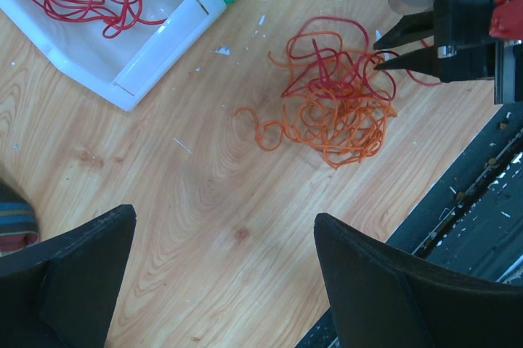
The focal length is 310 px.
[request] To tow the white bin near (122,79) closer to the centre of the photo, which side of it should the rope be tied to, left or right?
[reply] right
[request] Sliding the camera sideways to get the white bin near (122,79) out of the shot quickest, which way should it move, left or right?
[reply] right
